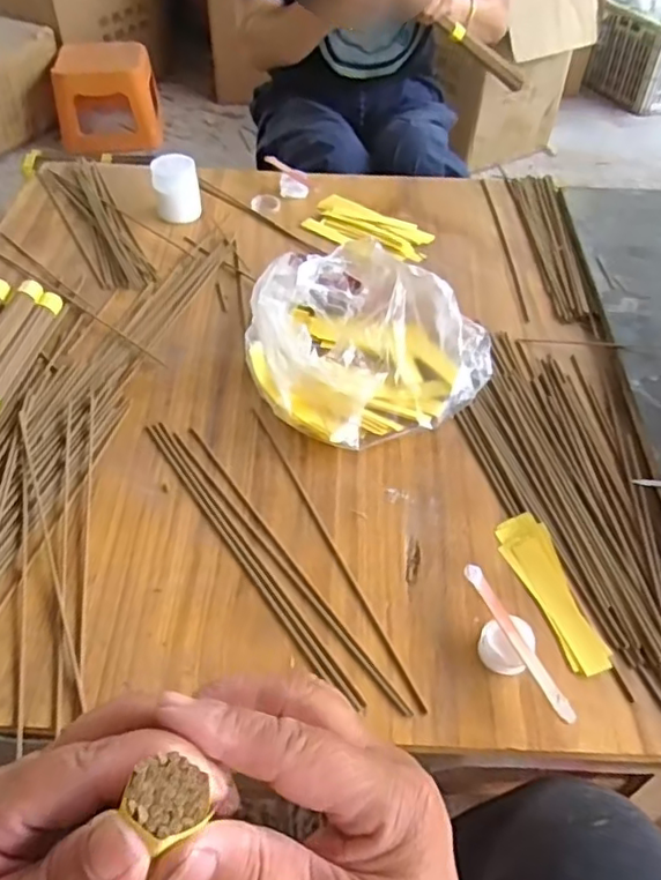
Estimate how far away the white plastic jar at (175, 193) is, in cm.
86.5
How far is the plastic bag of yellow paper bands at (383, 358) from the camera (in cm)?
64.6
